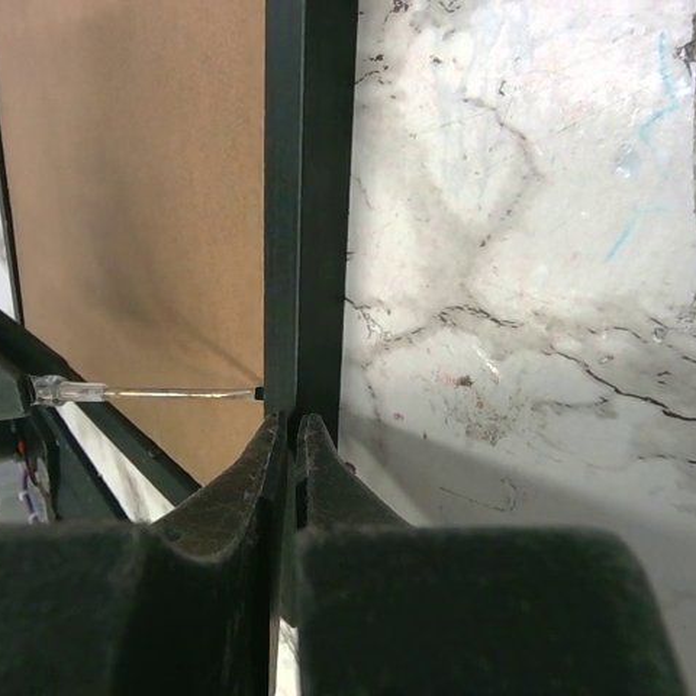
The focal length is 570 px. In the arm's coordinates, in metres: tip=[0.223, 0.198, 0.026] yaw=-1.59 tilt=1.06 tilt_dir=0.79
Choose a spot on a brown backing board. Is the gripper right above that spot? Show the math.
Brown backing board: at (132, 100)
Where the gripper would land: (337, 415)
Error right in the image ≈ -0.099 m
Error up in the image ≈ 0.097 m
Image right, in the arm's axes = (cos(yaw), sin(yaw)) = (cos(-1.59), sin(-1.59)) = (-0.019, -1.000)
Image up, in the arm's axes = (-sin(yaw), cos(yaw)) = (1.000, -0.019)
Move = error right * image right + error up * image up = -0.099 * (-0.019, -1.000) + 0.097 * (1.000, -0.019) = (0.099, 0.097) m
New position = tip + move = (0.223, 0.198) + (0.099, 0.097) = (0.322, 0.295) m
Distance to move = sqrt(0.099^2 + 0.097^2) = 0.139 m
Lined up (within 0.02 m)? 0.139 >= 0.02, so no
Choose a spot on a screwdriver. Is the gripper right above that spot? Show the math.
Screwdriver: at (55, 390)
Where the gripper would land: (337, 415)
Error right in the image ≈ -0.067 m
Error up in the image ≈ 0.004 m
Image right, in the arm's axes = (cos(yaw), sin(yaw)) = (cos(-1.59), sin(-1.59)) = (-0.019, -1.000)
Image up, in the arm's axes = (-sin(yaw), cos(yaw)) = (1.000, -0.019)
Move = error right * image right + error up * image up = -0.067 * (-0.019, -1.000) + 0.004 * (1.000, -0.019) = (0.005, 0.067) m
New position = tip + move = (0.223, 0.198) + (0.005, 0.067) = (0.228, 0.265) m
Distance to move = sqrt(0.005^2 + 0.067^2) = 0.067 m
Lined up (within 0.02 m)? 0.067 >= 0.02, so no
